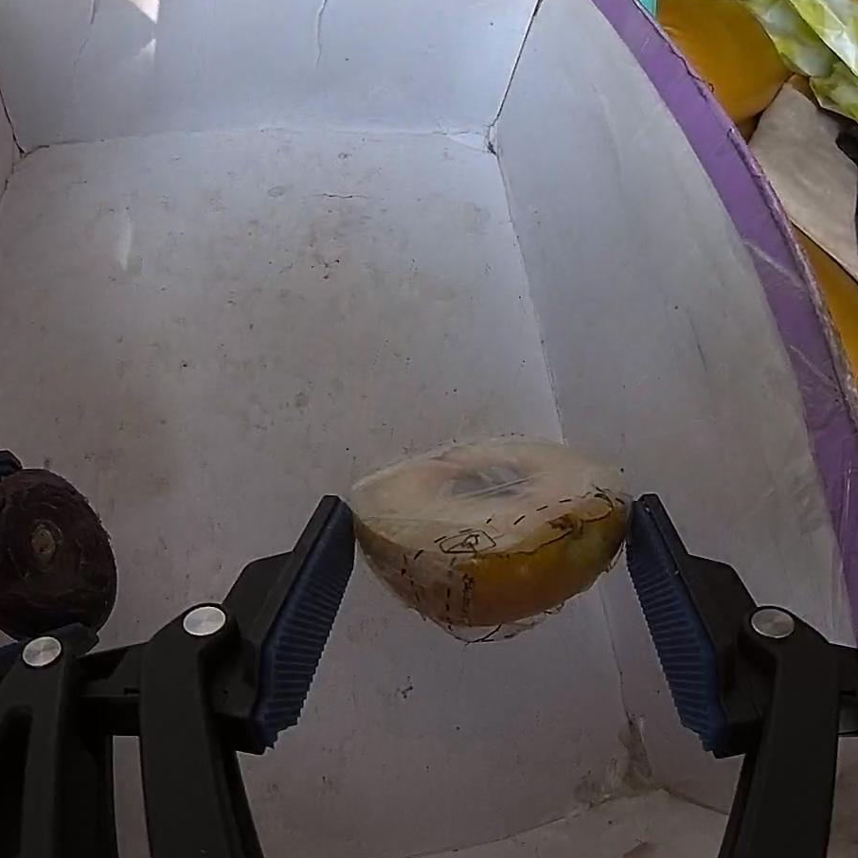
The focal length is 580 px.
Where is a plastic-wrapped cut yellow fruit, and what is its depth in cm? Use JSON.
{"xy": [489, 549], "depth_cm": 10.4}
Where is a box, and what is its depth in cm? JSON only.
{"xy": [675, 86], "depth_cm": 15.0}
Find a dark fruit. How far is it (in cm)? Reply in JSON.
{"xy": [37, 565], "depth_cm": 9.5}
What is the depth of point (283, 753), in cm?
13.4
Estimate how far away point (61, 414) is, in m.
0.160
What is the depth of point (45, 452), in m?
0.152
